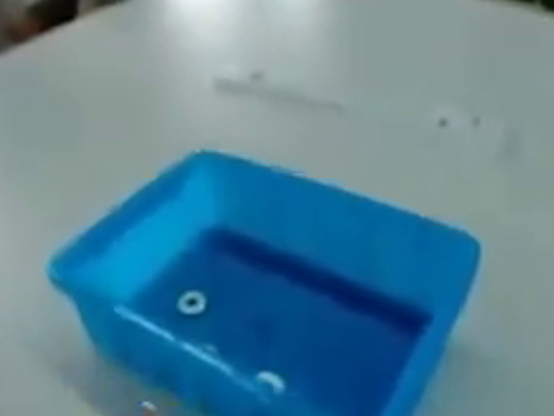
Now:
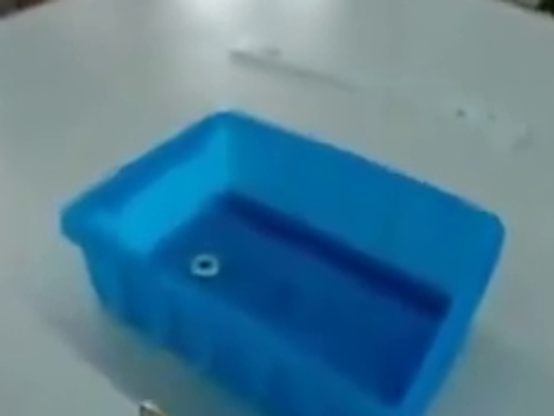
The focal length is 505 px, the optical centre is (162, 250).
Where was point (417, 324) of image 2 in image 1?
[397, 343]
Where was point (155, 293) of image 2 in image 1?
[142, 335]
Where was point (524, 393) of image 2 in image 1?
[511, 404]
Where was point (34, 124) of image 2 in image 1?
[27, 168]
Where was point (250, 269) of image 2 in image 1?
[237, 302]
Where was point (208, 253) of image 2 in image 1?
[194, 290]
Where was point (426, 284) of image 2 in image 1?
[407, 303]
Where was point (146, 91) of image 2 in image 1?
[133, 127]
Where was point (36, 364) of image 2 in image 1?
[38, 406]
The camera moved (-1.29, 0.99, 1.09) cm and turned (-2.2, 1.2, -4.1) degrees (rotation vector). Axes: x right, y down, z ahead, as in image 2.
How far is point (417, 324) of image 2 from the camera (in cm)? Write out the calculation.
Same point in image 1: (397, 343)
Lens distortion: too large to triangulate
Depth ≈ 21.9 cm
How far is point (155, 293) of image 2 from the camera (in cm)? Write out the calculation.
Same point in image 1: (142, 335)
Lens distortion: small
With the camera's turn undone = (142, 335) rotated by (2.2, -1.2, 4.1) degrees = (126, 313)
Disparity in x = 126 − 155 = -29 px
Pixels from centre = 126 − 162 = -36 px
Depth = (focal length × move right − pixels from centre × move ahead) ÷ disparity = (505 × (-1.29) − (-36) × 1.09) ÷ (-29) = (-651.45 − (-39.24)) ÷ (-29) = -612.21 ÷ (-29) = 21.1 cm
